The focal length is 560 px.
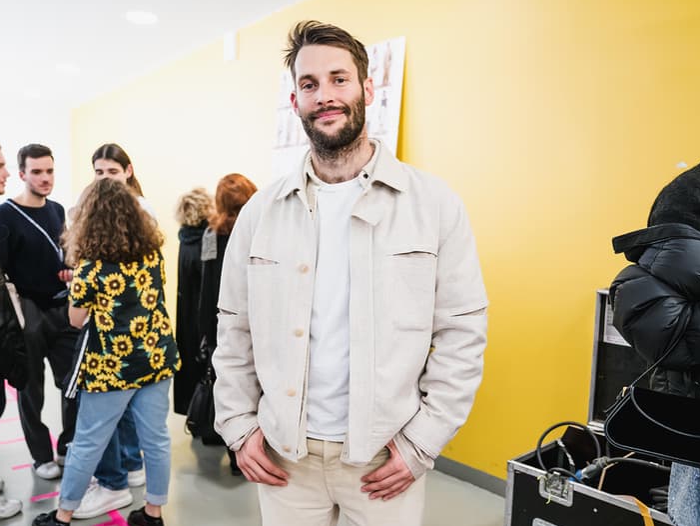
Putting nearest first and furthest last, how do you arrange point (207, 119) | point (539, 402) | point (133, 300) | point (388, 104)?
point (133, 300) < point (539, 402) < point (388, 104) < point (207, 119)

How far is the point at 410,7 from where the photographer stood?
10.3 ft

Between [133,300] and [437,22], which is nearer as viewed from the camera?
[133,300]

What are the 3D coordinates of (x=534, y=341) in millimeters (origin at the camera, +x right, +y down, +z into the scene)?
(875, 372, 2702)

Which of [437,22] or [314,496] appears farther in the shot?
[437,22]

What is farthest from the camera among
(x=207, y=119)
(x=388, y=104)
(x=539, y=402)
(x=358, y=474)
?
(x=207, y=119)

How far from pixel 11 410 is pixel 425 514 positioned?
10.1 feet

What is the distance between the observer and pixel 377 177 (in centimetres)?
124

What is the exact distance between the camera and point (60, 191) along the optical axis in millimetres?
8096

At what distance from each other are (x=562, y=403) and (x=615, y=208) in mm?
903

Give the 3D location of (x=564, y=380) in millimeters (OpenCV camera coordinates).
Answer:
(975, 533, 2593)

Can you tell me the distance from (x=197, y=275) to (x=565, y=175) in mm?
2051

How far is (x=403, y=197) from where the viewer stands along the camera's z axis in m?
1.25

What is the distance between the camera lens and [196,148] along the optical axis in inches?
204

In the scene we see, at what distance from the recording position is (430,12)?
3038mm

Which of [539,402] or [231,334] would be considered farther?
[539,402]

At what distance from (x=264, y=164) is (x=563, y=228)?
240cm

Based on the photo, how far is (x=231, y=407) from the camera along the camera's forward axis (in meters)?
1.32

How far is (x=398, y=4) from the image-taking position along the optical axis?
3.20 m

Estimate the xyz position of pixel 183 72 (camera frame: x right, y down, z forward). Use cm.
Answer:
(-158, -180, 531)

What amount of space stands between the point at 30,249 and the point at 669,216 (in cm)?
282

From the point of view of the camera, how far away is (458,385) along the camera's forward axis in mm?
1190

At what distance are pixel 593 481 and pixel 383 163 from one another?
1318 millimetres
